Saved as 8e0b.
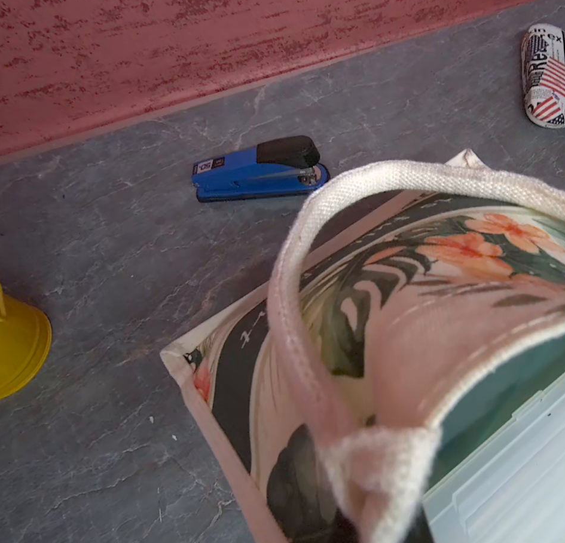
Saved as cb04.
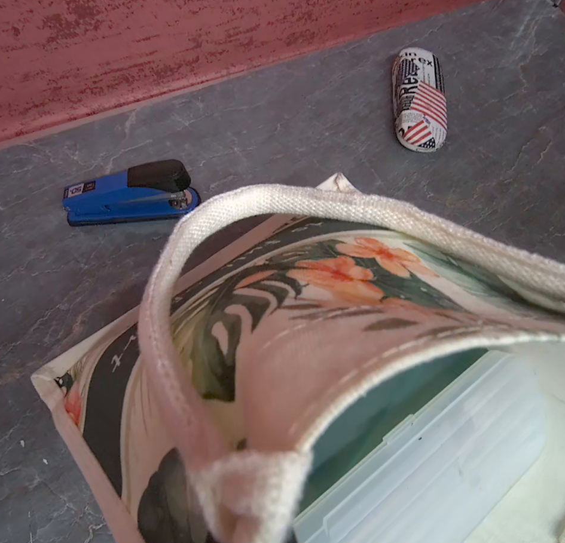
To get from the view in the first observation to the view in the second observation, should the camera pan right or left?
Right

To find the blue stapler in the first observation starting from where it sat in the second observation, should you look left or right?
Right

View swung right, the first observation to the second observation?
Yes

